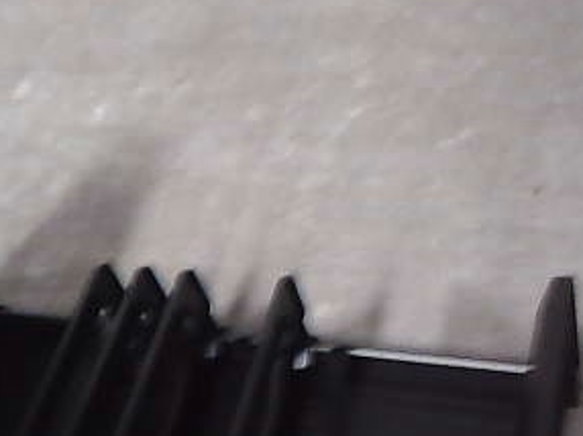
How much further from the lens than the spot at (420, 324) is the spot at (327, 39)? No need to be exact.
15 cm
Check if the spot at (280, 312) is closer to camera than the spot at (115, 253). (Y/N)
Y
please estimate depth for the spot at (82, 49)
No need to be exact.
67 cm
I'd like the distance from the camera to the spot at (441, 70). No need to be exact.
55 cm
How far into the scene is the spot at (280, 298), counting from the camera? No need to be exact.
38 cm
